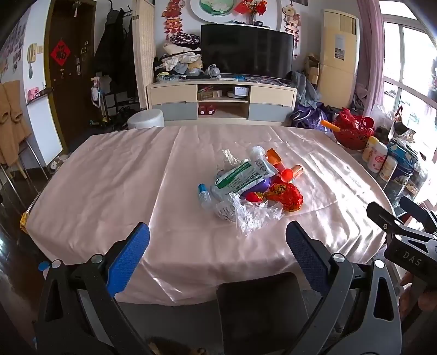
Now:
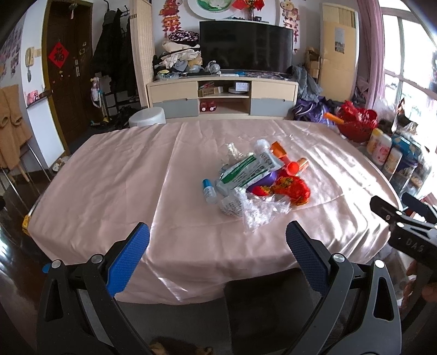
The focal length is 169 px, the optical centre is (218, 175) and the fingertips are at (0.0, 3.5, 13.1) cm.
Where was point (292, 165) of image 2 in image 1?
[286, 172]
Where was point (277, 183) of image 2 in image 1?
[270, 190]
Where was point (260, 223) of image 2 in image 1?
[253, 228]
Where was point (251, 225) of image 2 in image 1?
[244, 229]
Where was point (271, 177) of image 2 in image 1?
[265, 183]
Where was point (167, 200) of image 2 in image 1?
[163, 204]
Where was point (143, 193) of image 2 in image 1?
[140, 196]
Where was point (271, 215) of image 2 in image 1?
[264, 221]
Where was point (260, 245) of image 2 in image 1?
[252, 249]
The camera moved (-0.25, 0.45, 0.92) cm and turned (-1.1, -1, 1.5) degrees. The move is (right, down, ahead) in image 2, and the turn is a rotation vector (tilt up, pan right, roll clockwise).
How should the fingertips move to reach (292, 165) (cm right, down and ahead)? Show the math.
Same point in image 1: (286, 172)
Lens distortion: small
Without the rotation = (286, 172) rotated by (1.1, 1, -1.5) degrees = (289, 167)
Parallax in x = 289 − 292 = -3 px, too small to triangulate
Estimated depth ≈ 30.2 cm
Right of the camera ≈ 14.2 cm
Down from the camera ≈ -2.0 cm
From the fingertips = (right, down, depth) − fingertips = (14.2, -2.0, 30.2) − (0.0, 3.5, 13.1) = (14.2, -5.5, 17.1) cm
Would the fingertips close on that exact spot? no
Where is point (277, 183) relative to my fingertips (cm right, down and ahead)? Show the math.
Same point in image 1: (270, 190)
Lens distortion: small
Without the rotation = (270, 190) rotated by (1.1, 1, -1.5) degrees = (274, 185)
Parallax in x = 274 − 277 = -3 px, too small to triangulate
Estimated depth ≈ 28.0 cm
Right of the camera ≈ 10.2 cm
Down from the camera ≈ 1.4 cm
From the fingertips = (right, down, depth) − fingertips = (10.2, 1.4, 28.0) − (0.0, 3.5, 13.1) = (10.2, -2.1, 14.9) cm
Would the fingertips close on that exact spot? no
